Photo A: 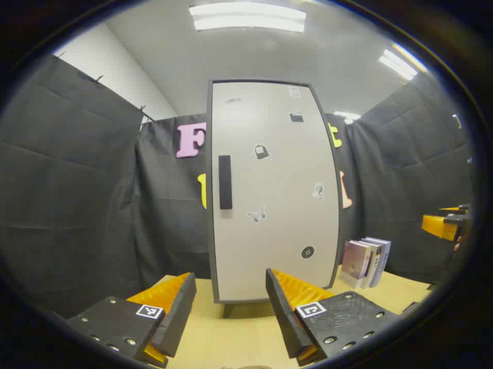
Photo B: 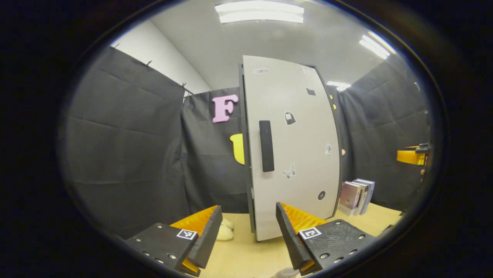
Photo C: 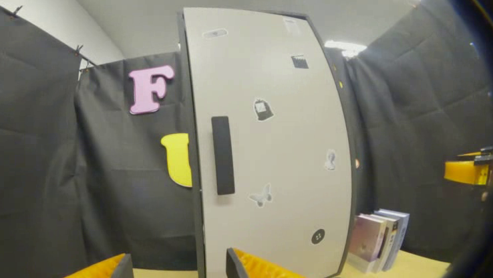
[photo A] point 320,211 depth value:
42.8 cm
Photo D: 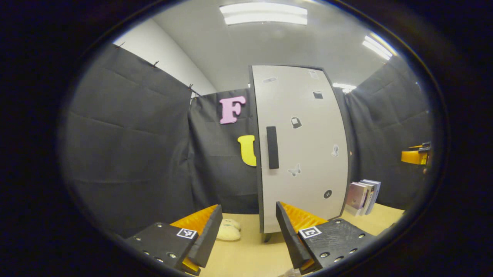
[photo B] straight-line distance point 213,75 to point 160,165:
276.8 cm
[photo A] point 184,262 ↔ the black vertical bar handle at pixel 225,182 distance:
86.0 cm
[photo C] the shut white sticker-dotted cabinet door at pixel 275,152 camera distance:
48.4 cm
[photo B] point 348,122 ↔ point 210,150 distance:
152.4 cm
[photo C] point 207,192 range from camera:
42.8 cm
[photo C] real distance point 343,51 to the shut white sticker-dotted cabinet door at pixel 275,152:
146.7 cm
